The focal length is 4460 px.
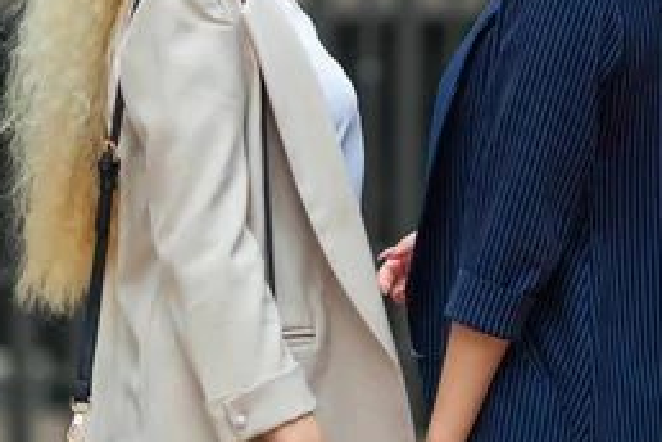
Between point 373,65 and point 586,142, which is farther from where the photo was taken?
point 373,65

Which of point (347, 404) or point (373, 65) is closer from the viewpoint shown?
point (347, 404)

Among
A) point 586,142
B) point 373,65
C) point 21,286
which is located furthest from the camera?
point 373,65

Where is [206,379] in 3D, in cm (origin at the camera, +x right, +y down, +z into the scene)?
(-14, 18, 496)

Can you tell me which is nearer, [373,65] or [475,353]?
[475,353]

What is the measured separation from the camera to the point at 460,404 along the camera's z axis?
4.92 meters

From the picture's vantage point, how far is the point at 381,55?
16.6 meters

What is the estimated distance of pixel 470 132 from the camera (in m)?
5.06

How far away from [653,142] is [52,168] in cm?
84

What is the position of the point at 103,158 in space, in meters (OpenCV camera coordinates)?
(-0.26, -0.07, 5.17)

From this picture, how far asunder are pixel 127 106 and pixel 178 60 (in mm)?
116

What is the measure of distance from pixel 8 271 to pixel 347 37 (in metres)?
3.98

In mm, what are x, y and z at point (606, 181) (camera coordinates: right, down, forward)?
(303, -44, 4904)

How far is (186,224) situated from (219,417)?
0.22 meters

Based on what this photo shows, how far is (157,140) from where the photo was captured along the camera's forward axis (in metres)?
4.99

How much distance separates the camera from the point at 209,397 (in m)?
4.97

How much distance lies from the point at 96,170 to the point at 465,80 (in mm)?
519

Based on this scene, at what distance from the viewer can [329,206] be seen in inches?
200

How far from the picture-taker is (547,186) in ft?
15.8

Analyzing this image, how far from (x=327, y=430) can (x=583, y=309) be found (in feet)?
1.38

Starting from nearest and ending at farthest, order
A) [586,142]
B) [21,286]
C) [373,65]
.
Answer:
[586,142]
[21,286]
[373,65]

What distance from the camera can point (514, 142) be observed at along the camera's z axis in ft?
15.8

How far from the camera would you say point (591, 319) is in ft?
16.0
